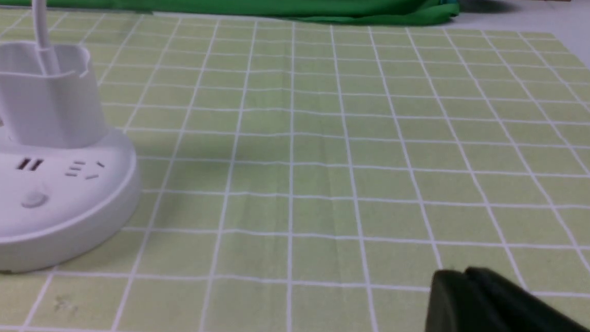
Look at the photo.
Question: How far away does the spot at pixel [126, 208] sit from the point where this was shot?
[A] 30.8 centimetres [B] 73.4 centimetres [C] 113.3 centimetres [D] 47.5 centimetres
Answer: A

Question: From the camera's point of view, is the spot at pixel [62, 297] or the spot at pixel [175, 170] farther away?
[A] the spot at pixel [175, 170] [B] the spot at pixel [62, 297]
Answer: A

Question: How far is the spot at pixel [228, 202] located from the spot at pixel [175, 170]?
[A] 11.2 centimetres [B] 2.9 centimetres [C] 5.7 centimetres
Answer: C

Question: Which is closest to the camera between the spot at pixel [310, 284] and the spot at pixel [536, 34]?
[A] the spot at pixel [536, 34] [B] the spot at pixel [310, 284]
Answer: B

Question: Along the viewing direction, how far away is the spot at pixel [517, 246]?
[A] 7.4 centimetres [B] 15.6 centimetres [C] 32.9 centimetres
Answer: C

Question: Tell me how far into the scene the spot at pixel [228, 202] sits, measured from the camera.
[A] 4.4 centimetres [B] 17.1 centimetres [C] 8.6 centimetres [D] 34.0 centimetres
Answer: D

